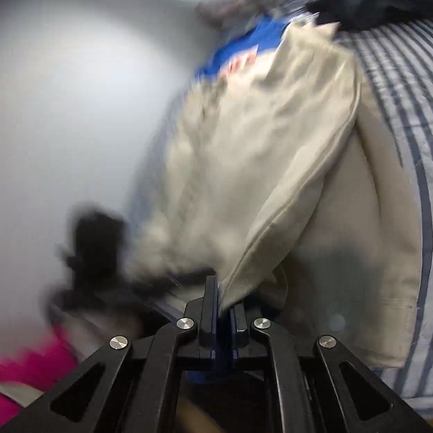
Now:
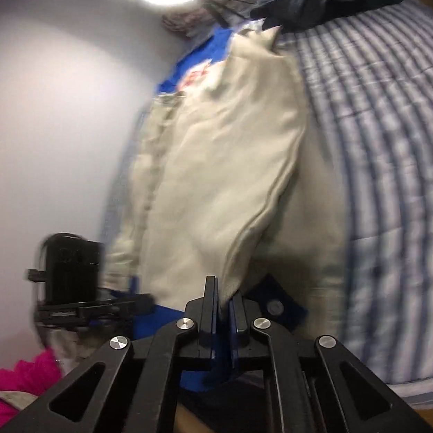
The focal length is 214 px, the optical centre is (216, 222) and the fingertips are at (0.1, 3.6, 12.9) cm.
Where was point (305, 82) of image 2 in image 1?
[372, 83]
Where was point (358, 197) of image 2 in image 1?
[428, 210]
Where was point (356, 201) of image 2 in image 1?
[427, 213]
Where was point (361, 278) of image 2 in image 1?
[429, 291]
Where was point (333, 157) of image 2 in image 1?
[406, 164]
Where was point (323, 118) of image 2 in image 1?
[393, 124]
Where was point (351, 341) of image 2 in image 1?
[416, 354]
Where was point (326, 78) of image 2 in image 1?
[393, 83]
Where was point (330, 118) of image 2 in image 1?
[400, 125]
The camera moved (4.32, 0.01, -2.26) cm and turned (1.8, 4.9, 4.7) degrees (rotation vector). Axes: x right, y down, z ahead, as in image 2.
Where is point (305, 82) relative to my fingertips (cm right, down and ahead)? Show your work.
In image 1: (372, 83)
Lens distortion: too large to triangulate
Estimated depth: about 20.7 cm
Right of the camera: about 11.1 cm
Down from the camera: about -17.5 cm
Offset = (right, down, depth) - fingertips = (11.1, -17.5, 20.7) - (0.1, 3.6, 12.9) = (11.0, -21.1, 7.8) cm
Between the fingers? no
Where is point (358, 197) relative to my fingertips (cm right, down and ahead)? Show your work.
In image 1: (428, 210)
Lens distortion: too large to triangulate
Estimated depth: about 13.2 cm
Right of the camera: about 10.4 cm
Down from the camera: about -1.8 cm
Offset = (right, down, depth) - fingertips = (10.4, -1.8, 13.2) - (0.1, 3.6, 12.9) = (10.3, -5.4, 0.3) cm
Between the fingers? no
